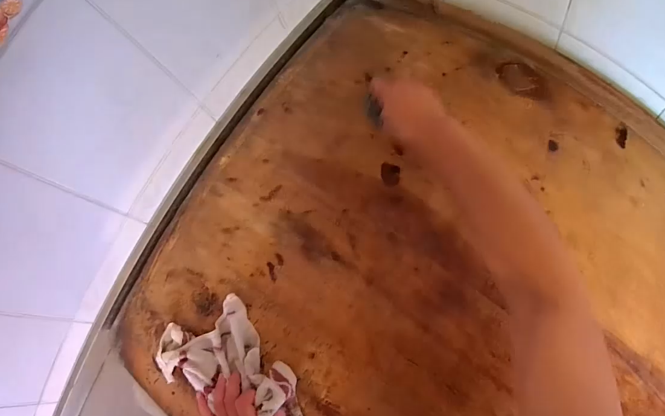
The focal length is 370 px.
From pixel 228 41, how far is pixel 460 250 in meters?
0.437

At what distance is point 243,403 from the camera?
15.78 inches

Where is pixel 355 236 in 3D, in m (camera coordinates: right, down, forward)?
(0.029, 0.036, 0.477)

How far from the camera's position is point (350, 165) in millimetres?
510

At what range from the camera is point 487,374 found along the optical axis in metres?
0.385

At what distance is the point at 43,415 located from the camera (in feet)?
1.475

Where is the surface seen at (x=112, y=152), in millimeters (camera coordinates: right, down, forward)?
(-290, -87, 432)

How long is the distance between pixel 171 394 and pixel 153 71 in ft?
1.512

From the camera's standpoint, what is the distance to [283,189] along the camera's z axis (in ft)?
1.705

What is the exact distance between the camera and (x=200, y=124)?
21.54 inches

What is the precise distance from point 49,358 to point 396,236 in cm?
59.4

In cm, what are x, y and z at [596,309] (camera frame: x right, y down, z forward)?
(35.0, 11.2, 38.1)

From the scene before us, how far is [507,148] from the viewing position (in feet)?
1.564

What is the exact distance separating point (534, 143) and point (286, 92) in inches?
15.03

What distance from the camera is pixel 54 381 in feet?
1.516

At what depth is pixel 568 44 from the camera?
1.468 ft

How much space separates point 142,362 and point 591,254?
0.676 metres

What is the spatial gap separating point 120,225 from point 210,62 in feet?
0.915
